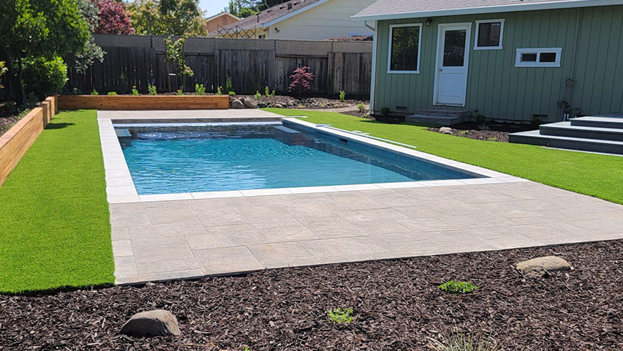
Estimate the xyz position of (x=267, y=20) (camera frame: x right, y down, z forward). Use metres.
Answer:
(-2.05, -7.22, 27.28)

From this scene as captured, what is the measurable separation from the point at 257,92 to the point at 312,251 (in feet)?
51.8

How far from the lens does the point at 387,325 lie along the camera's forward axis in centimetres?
331

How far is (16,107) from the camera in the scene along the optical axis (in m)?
12.6

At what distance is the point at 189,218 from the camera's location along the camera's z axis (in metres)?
5.28

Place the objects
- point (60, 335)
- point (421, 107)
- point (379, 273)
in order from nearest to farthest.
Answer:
point (60, 335)
point (379, 273)
point (421, 107)

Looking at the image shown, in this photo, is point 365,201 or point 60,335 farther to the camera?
point 365,201

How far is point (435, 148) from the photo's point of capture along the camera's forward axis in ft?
33.2

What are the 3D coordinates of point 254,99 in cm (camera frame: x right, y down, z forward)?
(-184, -246, 1882)

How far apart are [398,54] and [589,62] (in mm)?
4762

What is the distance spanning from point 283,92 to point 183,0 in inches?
515

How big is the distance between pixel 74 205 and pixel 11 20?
8.18 metres

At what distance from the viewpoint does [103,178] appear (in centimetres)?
688

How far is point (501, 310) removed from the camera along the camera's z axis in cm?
358

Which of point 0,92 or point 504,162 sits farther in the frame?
point 0,92

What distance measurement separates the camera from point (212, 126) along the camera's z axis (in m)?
14.5

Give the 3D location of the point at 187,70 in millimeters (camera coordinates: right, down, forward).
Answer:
(-3985, -3366, 18583)

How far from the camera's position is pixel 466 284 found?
12.8ft

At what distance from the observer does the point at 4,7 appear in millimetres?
11725

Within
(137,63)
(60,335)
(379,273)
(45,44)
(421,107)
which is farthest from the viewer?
(137,63)

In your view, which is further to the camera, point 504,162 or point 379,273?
point 504,162

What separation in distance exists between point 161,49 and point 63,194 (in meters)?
13.9

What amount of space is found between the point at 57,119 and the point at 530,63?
1110cm
